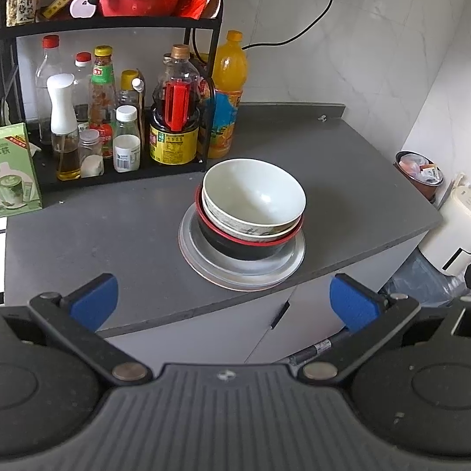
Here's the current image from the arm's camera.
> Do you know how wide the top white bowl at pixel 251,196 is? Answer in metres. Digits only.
0.151
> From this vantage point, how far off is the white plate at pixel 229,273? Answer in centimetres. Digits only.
46.7
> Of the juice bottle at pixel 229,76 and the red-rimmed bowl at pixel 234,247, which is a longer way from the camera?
juice bottle
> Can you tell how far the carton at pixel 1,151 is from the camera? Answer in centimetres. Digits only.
42.8
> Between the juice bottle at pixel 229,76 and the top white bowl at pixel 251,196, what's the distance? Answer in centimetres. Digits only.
24.9
